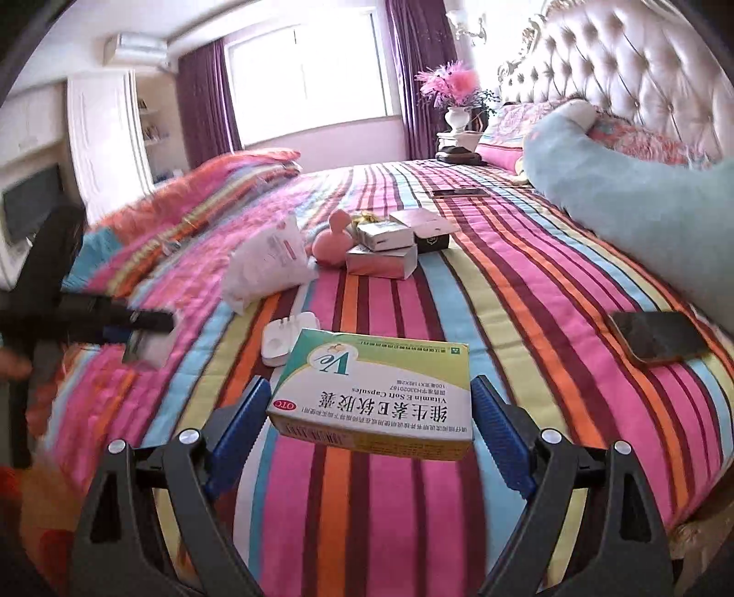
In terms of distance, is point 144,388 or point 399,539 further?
point 144,388

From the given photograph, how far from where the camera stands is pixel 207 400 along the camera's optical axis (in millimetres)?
208

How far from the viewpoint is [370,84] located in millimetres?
2131

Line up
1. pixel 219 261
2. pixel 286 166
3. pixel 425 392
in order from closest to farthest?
1. pixel 425 392
2. pixel 219 261
3. pixel 286 166

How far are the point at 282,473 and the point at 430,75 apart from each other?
7.090ft

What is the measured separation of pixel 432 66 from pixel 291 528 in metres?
2.90

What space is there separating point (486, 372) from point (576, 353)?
0.09 m

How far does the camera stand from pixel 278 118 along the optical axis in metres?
2.28

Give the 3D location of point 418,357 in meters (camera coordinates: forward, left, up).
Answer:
(0.117, -0.020, -0.023)

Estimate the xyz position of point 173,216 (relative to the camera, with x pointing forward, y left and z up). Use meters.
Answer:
(0.630, 0.571, 0.247)

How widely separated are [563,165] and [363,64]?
256.2 cm

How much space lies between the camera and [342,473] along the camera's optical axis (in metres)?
0.15

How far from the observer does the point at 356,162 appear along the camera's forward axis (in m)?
2.54

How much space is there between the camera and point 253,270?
0.30 metres

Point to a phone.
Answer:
(658,338)

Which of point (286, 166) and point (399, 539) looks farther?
point (286, 166)

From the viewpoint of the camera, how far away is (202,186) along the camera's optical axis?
736mm

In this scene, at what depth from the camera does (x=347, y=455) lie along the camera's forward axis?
0.16 metres
